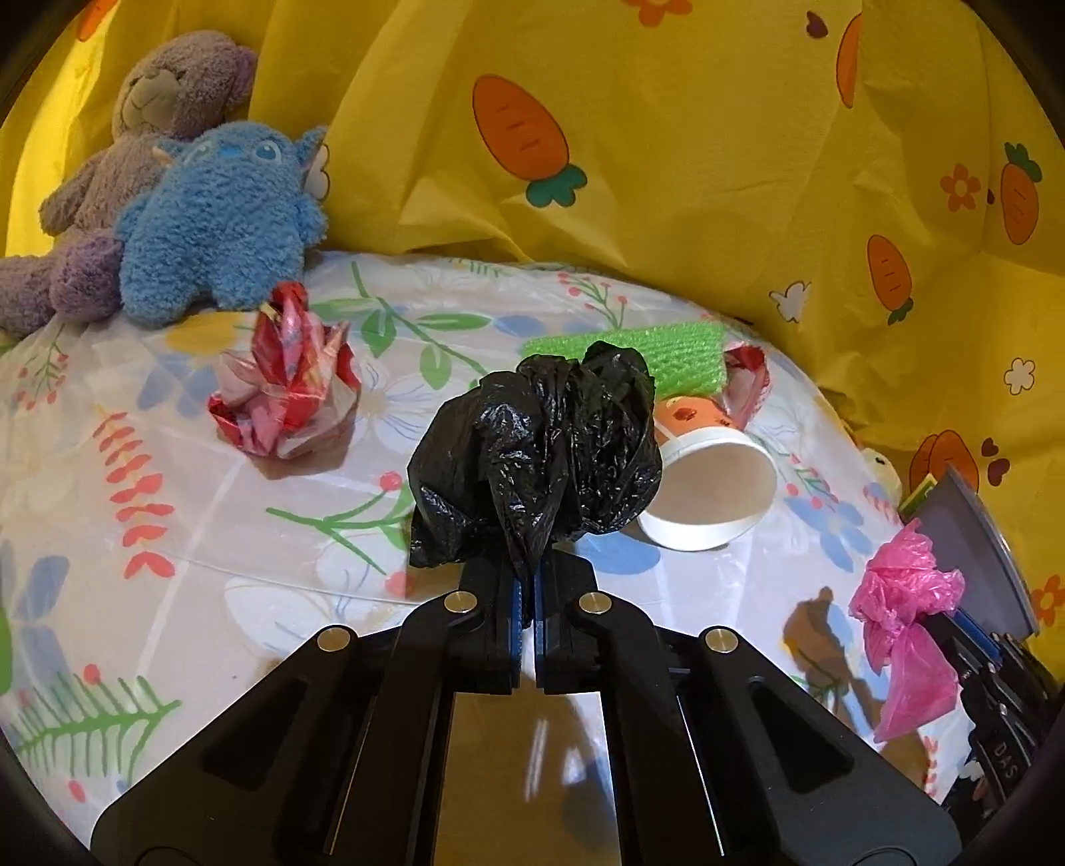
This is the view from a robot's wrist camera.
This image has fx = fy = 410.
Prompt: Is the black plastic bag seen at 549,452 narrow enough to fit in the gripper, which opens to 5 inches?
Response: Yes.

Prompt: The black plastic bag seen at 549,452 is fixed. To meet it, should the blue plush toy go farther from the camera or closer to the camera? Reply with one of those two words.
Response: Closer.

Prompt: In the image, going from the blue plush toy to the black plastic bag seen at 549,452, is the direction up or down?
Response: Down.

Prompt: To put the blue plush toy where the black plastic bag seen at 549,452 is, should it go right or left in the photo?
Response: Right.

